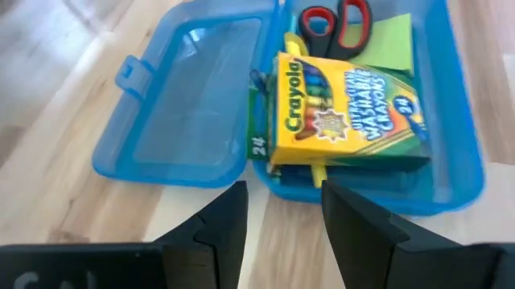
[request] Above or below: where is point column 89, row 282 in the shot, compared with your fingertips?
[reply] below
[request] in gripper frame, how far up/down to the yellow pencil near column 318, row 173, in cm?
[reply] down: 2.3 cm
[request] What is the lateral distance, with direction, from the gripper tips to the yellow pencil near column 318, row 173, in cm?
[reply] right: 3.0 cm
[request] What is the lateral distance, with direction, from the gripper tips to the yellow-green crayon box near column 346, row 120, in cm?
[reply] right: 4.5 cm
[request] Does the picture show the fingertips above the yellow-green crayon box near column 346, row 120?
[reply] no
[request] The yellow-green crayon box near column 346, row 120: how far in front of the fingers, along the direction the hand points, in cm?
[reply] 6.8 cm
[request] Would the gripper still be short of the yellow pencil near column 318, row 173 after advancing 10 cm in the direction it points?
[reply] no
